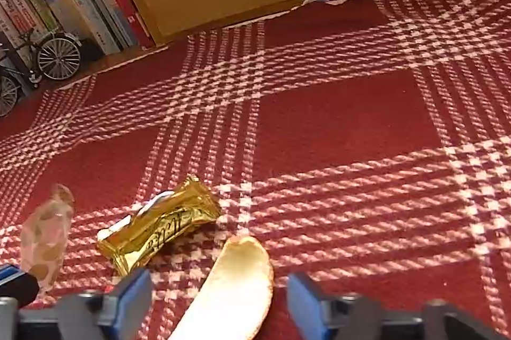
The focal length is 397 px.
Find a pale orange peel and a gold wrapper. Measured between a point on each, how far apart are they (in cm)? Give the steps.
Pale orange peel: pixel (228, 299), depth ~ 18.4 cm
Gold wrapper: pixel (159, 233), depth ~ 22.1 cm
Offset across the image ~ 4.7 cm
Depth offset = 22.1 - 18.4 = 3.7 cm
Straight-line distance = sqrt(offset across the image**2 + depth offset**2) = sqrt(4.7**2 + 3.7**2) = 6.0 cm
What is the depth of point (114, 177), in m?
0.30
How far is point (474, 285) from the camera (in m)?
0.15
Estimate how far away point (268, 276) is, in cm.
18.5
